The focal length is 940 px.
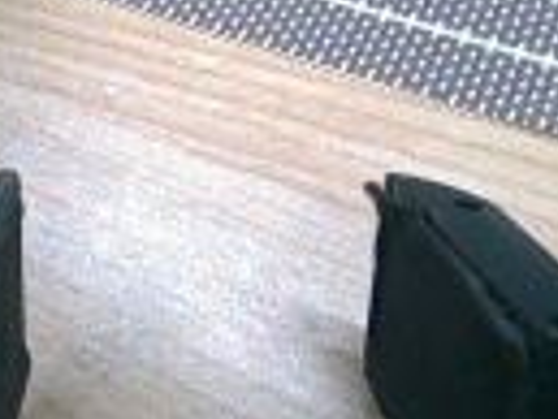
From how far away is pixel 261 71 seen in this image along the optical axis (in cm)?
13.8

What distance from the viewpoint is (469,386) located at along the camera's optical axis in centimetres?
7.9

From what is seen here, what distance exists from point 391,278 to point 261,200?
0.04 metres

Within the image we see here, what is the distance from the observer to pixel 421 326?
8.8 cm

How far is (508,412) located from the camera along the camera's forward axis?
2.88 inches

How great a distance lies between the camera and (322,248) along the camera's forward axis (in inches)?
4.87

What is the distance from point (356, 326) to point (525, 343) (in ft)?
0.16

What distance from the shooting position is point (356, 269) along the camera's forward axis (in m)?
0.12

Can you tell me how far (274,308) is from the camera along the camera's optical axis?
119mm

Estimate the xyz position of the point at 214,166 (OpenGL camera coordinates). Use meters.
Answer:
(-0.009, 0.006, -0.130)

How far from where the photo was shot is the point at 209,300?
0.390 ft

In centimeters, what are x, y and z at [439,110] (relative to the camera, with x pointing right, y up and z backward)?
(2.1, 1.4, -13.6)

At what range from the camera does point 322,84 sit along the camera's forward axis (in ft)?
0.45

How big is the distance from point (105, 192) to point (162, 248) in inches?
0.47

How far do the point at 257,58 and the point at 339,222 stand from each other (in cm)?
3.0

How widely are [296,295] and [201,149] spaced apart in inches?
1.01

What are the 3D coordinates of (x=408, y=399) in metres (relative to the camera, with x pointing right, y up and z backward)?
(0.012, -0.018, -0.091)
